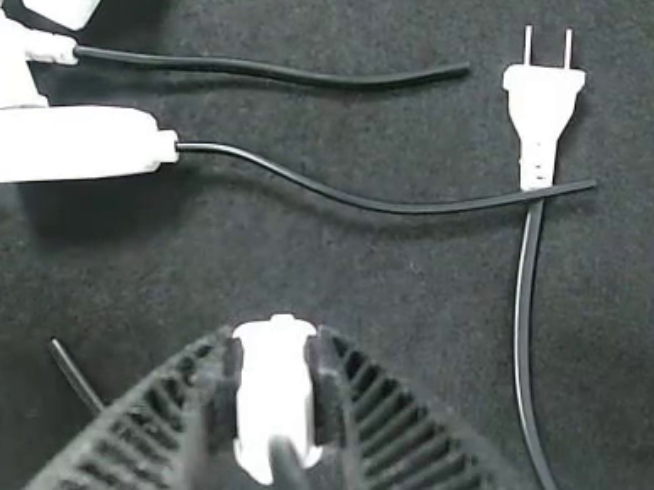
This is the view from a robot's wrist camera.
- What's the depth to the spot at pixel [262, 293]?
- 235 mm
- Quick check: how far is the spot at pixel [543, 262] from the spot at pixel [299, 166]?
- 81 mm
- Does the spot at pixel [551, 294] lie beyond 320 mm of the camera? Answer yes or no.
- No
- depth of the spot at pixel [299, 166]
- 246 mm
